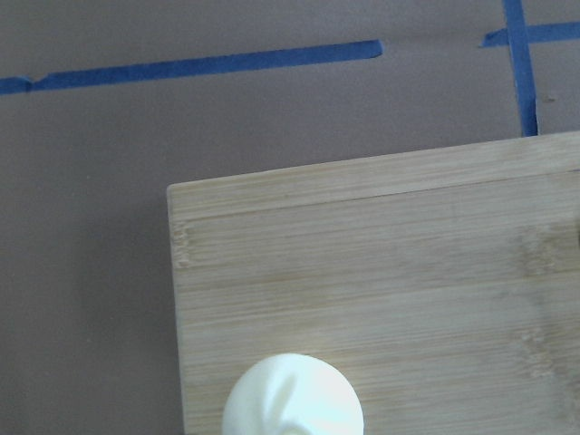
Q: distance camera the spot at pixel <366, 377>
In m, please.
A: 0.190 metres
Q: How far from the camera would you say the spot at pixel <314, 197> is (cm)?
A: 20.2 centimetres
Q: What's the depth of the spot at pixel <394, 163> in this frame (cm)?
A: 20.3 centimetres
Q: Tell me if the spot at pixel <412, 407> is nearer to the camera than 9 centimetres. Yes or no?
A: No
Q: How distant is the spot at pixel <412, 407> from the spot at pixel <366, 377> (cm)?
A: 2.4 centimetres
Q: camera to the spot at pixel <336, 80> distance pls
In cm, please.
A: 22.7 centimetres
